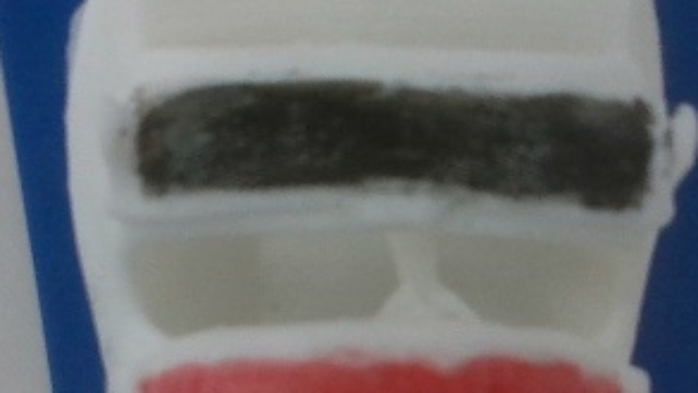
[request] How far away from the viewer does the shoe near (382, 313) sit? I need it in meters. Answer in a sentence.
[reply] The shoe near (382, 313) has a depth from the camera of 0.087 meters.
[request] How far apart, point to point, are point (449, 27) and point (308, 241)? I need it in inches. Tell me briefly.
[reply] Straight-line distance, point (449, 27) to point (308, 241): 0.8 inches.
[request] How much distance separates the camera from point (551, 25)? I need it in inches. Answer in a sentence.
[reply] Point (551, 25) has a depth from the camera of 3.6 inches.
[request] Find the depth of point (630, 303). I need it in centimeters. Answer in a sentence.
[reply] From the viewpoint of this photo, point (630, 303) is 15.2 centimeters away.
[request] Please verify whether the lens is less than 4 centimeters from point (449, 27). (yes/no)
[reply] no
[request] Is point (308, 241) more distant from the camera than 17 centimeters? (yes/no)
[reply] no
